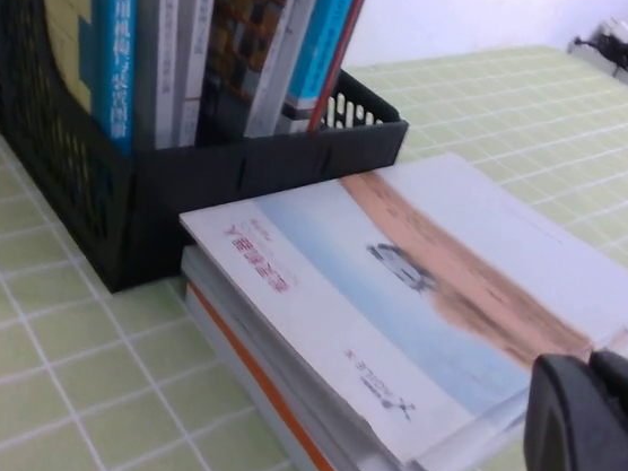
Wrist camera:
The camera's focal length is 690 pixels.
Ranking the orange-edged book located at (255, 373) and the point at (561, 252) by depth, the farther comes out as the point at (561, 252).
Ranking the point at (134, 0) and the point at (610, 268) by depth, the farther comes out as the point at (610, 268).
Ranking the point at (53, 218) and the point at (404, 415) by depth, the farther comes out as the point at (53, 218).
Ranking the point at (336, 358) and the point at (587, 312) by depth, the farther comes out as the point at (587, 312).
